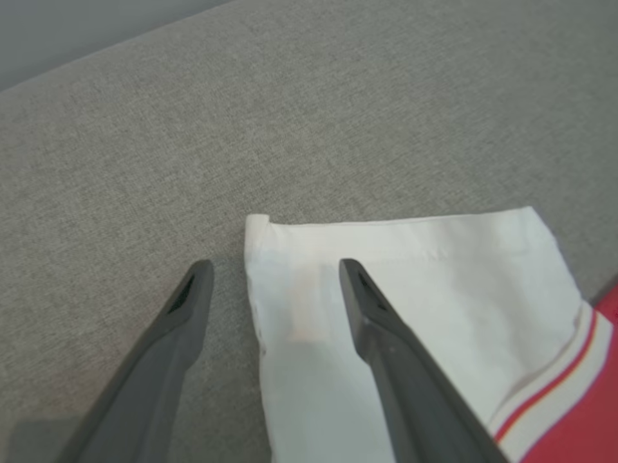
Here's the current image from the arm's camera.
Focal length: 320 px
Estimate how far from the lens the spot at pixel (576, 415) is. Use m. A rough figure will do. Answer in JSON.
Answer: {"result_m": 0.13}
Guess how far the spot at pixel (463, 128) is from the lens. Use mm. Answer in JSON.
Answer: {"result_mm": 172}
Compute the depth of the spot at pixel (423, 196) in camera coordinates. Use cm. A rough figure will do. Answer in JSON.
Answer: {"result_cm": 15}
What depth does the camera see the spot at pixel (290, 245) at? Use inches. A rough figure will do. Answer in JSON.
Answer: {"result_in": 5}
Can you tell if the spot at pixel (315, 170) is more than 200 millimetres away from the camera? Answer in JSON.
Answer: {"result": false}
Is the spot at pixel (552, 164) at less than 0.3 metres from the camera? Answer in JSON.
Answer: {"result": true}
